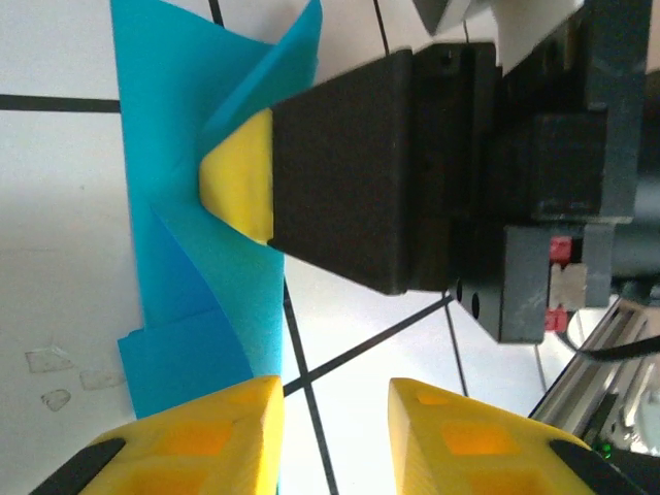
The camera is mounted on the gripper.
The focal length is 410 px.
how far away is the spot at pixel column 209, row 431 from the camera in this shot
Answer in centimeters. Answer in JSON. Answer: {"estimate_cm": 7.2}
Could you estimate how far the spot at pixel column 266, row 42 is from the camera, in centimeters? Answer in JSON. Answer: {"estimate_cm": 15.8}
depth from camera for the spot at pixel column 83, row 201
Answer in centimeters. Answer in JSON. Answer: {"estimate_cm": 10.8}
